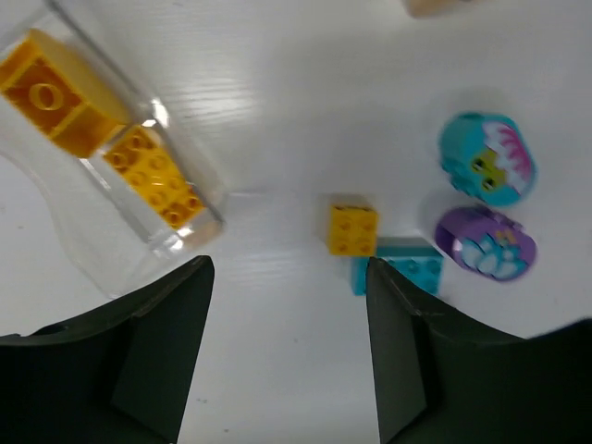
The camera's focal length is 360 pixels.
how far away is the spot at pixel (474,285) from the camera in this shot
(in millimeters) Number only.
290
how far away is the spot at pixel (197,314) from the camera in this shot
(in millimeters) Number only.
132
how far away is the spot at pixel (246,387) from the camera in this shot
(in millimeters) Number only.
309
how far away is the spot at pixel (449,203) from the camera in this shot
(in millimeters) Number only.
265
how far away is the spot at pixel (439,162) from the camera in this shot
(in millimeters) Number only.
254
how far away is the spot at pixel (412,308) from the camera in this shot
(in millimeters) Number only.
89
